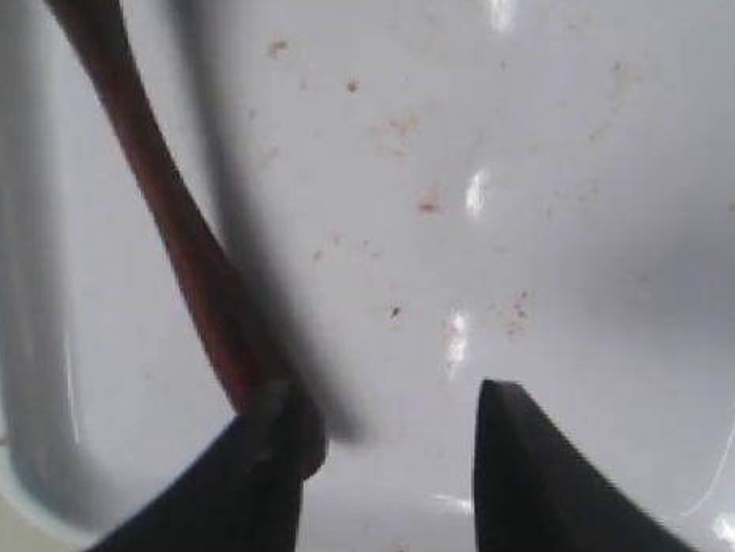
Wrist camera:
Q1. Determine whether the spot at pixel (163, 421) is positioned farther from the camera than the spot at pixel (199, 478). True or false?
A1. True

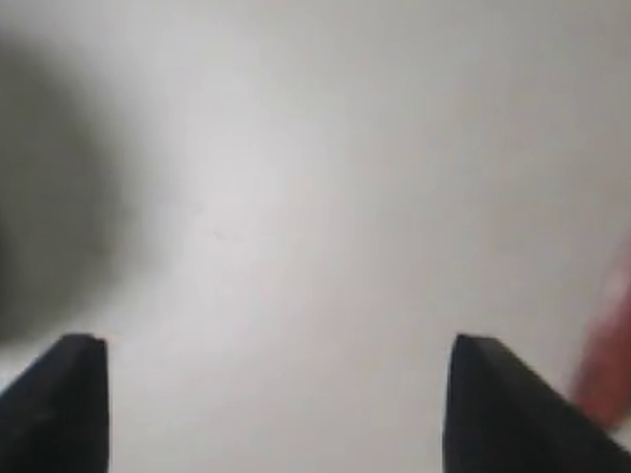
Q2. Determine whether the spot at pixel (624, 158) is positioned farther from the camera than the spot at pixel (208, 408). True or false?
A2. False

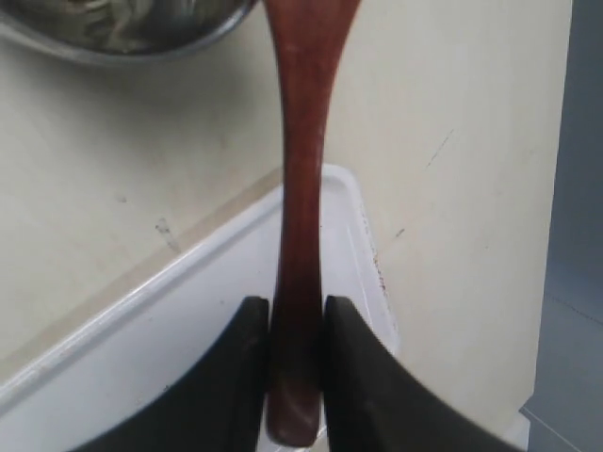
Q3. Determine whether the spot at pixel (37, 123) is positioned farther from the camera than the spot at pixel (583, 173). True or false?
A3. False

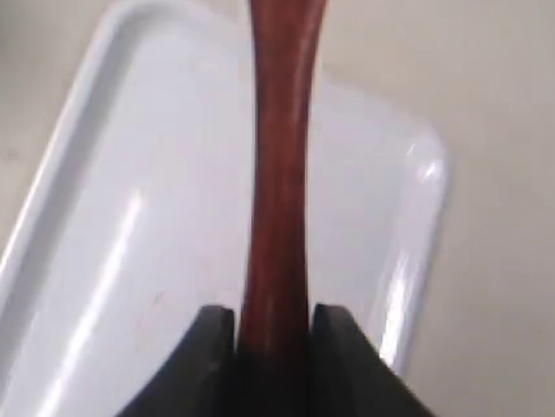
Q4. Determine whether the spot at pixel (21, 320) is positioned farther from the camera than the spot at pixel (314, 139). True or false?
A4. False

